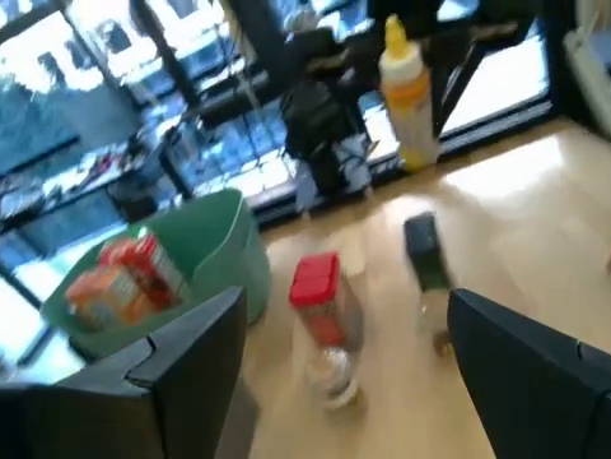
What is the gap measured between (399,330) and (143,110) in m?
3.234

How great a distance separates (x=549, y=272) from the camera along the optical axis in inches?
15.16

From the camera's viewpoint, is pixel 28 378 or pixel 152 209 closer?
pixel 28 378

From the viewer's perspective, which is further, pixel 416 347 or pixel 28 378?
pixel 28 378

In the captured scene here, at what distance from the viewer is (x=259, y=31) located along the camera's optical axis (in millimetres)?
540

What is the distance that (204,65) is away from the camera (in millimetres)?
2955

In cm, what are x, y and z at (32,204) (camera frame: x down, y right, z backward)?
(-12.2, -134.1, -201.7)

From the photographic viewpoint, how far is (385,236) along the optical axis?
1.787ft

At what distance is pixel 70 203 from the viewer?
6.084 ft

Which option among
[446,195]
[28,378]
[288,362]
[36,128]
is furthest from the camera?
[36,128]

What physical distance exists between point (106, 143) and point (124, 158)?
1058mm

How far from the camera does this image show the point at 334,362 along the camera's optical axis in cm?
33.4

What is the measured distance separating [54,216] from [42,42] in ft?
4.790

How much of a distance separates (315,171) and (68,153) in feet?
10.993

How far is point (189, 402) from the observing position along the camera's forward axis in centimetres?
7.1

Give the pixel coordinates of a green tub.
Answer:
(209, 249)

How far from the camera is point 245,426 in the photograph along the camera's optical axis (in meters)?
0.368

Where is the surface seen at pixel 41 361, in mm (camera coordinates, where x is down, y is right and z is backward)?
(780, -1562, -2416)
